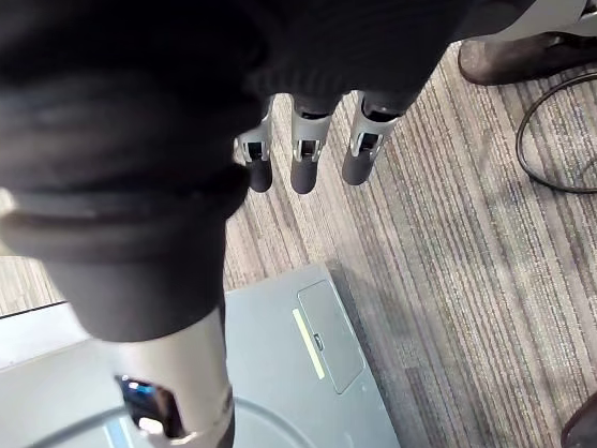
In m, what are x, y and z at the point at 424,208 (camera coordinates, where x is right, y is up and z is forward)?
(0.171, 0.021, 0.438)

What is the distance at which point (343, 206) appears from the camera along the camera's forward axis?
1.638 ft

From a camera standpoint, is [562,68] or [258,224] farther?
[258,224]

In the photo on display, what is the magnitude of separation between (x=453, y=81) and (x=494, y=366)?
366mm

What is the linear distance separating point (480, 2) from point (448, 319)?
0.41 metres

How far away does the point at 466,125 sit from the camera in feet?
1.33

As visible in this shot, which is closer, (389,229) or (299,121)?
(299,121)

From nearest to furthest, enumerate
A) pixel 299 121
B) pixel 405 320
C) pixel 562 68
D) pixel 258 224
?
pixel 299 121, pixel 562 68, pixel 405 320, pixel 258 224

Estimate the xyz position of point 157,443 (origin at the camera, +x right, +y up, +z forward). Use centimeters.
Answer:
(-3.2, -5.0, 7.2)

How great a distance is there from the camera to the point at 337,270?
1.686ft

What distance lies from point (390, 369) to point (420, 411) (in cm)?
6.9

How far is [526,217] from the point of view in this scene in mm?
382

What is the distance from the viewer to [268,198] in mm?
579

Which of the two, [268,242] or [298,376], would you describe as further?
[268,242]

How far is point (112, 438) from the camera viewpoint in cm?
22.1

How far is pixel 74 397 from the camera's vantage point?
0.717 feet

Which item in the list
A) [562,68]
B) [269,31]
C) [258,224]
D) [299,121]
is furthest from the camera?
[258,224]

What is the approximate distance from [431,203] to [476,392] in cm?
26.0

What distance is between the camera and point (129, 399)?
2.62 inches

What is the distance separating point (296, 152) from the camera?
0.532 ft

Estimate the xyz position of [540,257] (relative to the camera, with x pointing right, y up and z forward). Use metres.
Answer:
(0.284, -0.040, 0.378)

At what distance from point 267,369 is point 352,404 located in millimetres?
156

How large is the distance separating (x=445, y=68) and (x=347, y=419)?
464 millimetres
